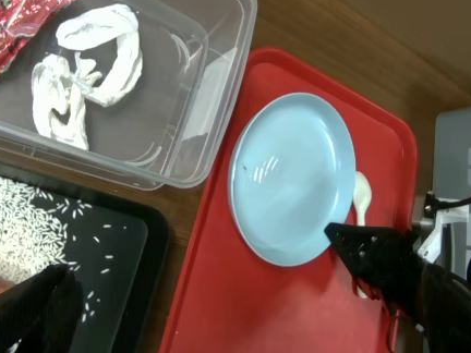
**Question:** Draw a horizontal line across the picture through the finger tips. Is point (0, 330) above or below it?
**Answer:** Point (0, 330) appears below the finger tips in the picture.

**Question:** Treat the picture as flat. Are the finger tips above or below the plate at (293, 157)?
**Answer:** The finger tips appear below the plate at (293, 157) in the picture.

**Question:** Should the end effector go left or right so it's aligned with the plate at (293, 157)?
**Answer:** Right.

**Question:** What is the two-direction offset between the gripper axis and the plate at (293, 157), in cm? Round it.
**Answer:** You'd move 5 cm right and 11 cm down.

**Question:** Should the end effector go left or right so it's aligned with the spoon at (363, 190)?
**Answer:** Right.

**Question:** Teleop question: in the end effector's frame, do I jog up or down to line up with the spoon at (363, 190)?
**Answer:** Go down.

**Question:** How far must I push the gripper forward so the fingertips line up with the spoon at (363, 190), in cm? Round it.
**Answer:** 32 cm forward.

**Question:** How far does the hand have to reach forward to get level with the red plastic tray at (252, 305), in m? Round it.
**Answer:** 0.19 m from the fingertips.

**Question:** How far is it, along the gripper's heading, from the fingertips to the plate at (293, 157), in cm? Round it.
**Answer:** Roughly 31 cm.

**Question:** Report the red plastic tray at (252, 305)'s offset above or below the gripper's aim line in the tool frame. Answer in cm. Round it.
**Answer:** Go 23 cm down.

